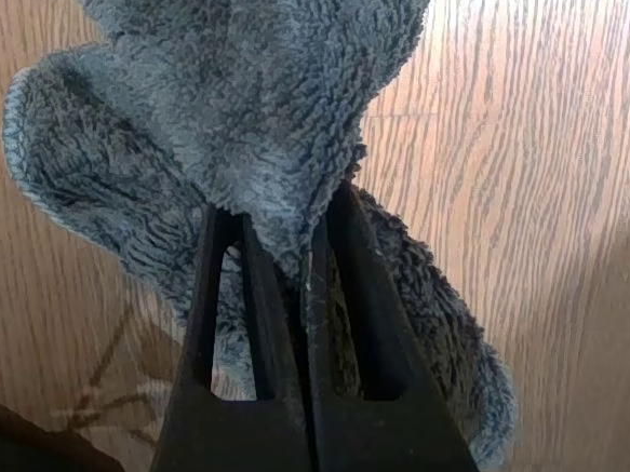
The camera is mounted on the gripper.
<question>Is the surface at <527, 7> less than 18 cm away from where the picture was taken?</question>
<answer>No</answer>
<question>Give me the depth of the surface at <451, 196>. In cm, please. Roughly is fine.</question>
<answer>51</answer>
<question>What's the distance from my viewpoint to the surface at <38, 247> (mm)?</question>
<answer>491</answer>
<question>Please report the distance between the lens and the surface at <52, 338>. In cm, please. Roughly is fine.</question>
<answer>53</answer>
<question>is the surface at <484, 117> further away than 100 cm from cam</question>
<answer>No</answer>
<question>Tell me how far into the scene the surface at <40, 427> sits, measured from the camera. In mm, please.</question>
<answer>563</answer>
